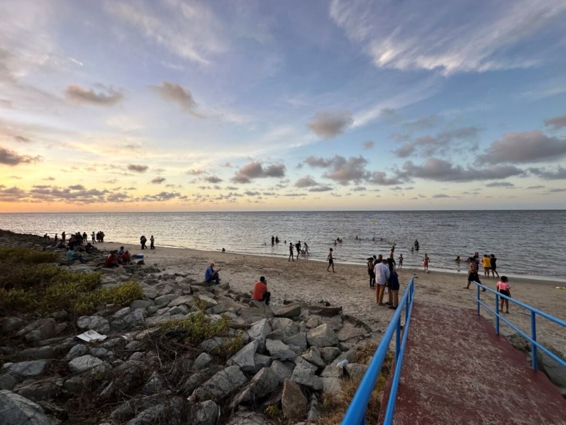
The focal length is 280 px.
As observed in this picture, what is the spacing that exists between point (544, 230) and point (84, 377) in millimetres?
86158

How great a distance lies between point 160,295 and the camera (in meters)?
9.90

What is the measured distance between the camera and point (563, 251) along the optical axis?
33125mm

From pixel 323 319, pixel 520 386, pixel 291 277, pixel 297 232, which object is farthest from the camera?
pixel 297 232

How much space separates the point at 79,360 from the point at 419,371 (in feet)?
19.6

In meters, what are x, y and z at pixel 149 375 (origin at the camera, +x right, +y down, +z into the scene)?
(-2.37, 2.91, 4.92)

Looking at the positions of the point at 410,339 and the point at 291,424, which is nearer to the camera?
the point at 291,424

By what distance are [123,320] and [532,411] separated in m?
8.23

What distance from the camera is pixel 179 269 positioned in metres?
19.7

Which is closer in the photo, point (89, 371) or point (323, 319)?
point (89, 371)

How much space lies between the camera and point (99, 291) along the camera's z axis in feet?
29.1

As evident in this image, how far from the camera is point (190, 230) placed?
71.9 meters

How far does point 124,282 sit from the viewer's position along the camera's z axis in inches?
417

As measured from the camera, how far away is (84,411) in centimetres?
421

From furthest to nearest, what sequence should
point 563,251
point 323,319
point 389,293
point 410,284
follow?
point 563,251 → point 389,293 → point 323,319 → point 410,284

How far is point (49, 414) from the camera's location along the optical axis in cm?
409

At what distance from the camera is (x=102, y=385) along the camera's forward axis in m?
4.73

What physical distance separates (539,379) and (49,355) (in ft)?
28.3

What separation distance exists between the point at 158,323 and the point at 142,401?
2577mm

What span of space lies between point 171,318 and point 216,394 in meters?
3.37

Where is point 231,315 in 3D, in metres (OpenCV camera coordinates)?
(-1.55, 3.10, 8.28)

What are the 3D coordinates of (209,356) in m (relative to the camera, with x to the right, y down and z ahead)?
(-1.47, 2.88, 5.54)

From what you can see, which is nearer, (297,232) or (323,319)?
(323,319)
